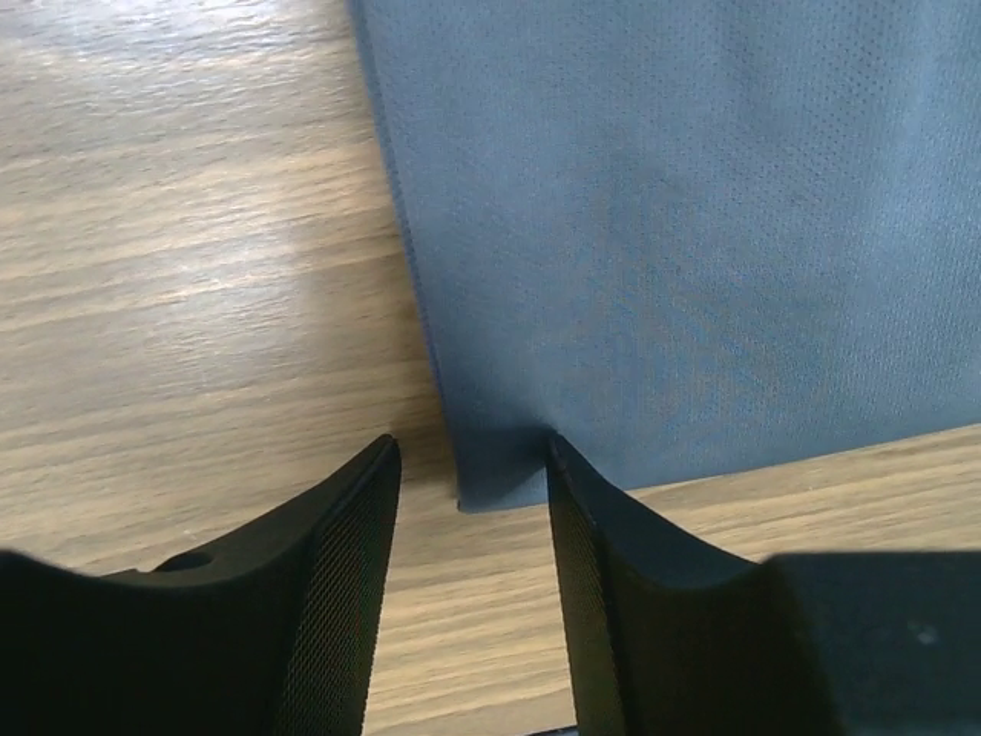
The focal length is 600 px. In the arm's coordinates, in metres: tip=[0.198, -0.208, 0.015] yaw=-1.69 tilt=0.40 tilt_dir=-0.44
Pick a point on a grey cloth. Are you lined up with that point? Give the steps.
Grey cloth: at (693, 218)
Going straight down, the gripper lands at: (467, 444)
Offset right in the picture ≈ 0.051 m
Offset up in the picture ≈ 0.055 m
Picture right, in the arm's axes = (cos(yaw), sin(yaw)) = (cos(-1.69), sin(-1.69)) = (-0.119, -0.993)
Picture up, in the arm's axes = (-sin(yaw), cos(yaw)) = (0.993, -0.119)
Move = offset right * picture right + offset up * picture up = 0.051 * (-0.119, -0.993) + 0.055 * (0.993, -0.119) = (0.049, -0.057) m
New position = tip + move = (0.198, -0.208) + (0.049, -0.057) = (0.247, -0.265) m
Distance to move = sqrt(0.049^2 + (-0.057)^2) = 0.075 m
Lined up (within 0.02 m)? 0.075 >= 0.02, so no
